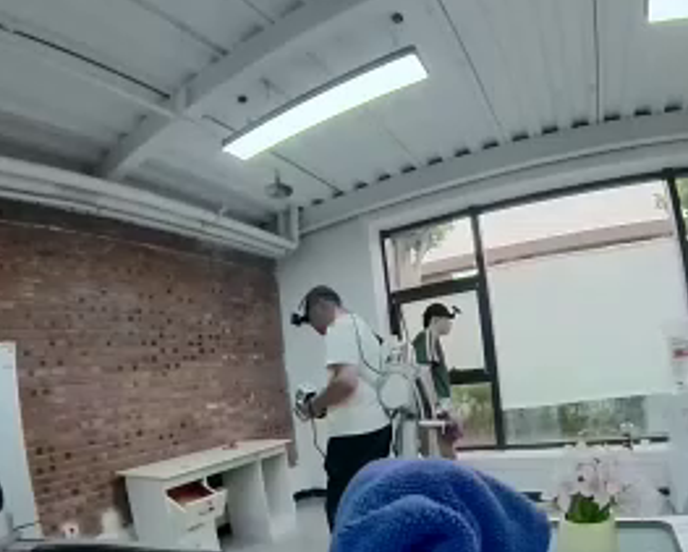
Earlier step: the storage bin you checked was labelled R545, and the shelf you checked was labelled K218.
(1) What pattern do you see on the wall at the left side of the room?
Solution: The wall has a pattern of reddish-brown bricks laid in rows.
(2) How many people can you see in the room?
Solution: You can see two people.
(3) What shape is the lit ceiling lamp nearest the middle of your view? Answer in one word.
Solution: Rectangular
(4) Give me the depth of the pot seen at (587, 545). [cm]
Solution: 45
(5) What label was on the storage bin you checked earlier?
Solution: It was labelled R545.
